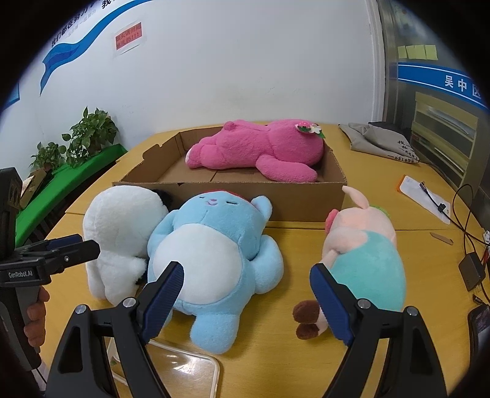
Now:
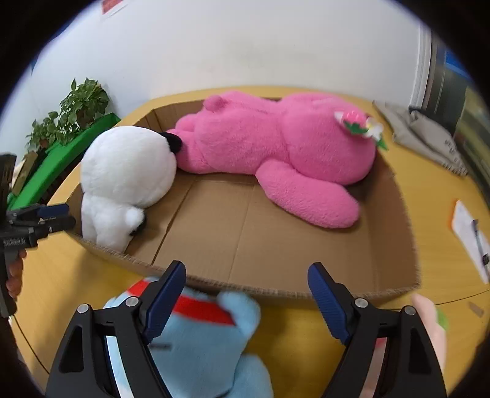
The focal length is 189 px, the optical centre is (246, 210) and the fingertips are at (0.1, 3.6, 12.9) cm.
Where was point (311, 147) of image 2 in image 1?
[284, 144]
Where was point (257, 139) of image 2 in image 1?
[255, 143]
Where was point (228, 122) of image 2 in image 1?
[238, 135]
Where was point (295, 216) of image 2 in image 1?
[279, 181]
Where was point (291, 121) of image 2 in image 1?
[273, 132]
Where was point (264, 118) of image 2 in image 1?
[258, 133]
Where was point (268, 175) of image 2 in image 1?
[262, 162]
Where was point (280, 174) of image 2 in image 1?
[269, 160]
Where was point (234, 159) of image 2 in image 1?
[243, 155]
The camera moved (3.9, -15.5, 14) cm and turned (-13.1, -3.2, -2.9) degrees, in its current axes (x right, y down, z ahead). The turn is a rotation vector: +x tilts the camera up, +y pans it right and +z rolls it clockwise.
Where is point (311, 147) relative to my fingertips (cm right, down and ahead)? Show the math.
In image 1: (284, 144)
Lens distortion: too large to triangulate
Estimated depth ≈ 21.5 cm
Right of the camera ≈ 8.1 cm
Down from the camera ≈ -7.9 cm
From the fingertips = (right, down, depth) − fingertips = (8.1, -7.9, 21.5) − (0.1, 3.6, 12.9) = (8.0, -11.5, 8.6) cm
Would closing now pinch that exact spot? no
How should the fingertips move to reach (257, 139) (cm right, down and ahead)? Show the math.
In image 1: (255, 143)
Lens distortion: small
Without the rotation = (255, 143) rotated by (13.1, 3.2, 2.9) degrees = (272, 89)
Shift in y = 89 − 139 = -50 px
Pixels from centre = 89 − 210 = -121 px
Depth = (focal length × move down − pixels from centre × move ahead) / shift = (189 × (-15.5) − (-121) × 14) / (-50) = (-2929.5 − (-1694)) / (-50) = -1235.5 / (-50) = 24.7 cm
Right of the camera ≈ 1.5 cm
Down from the camera ≈ -9.9 cm
From the fingertips = (right, down, depth) − fingertips = (1.5, -9.9, 24.7) − (0.1, 3.6, 12.9) = (1.4, -13.5, 11.8) cm
Would closing now pinch that exact spot? no
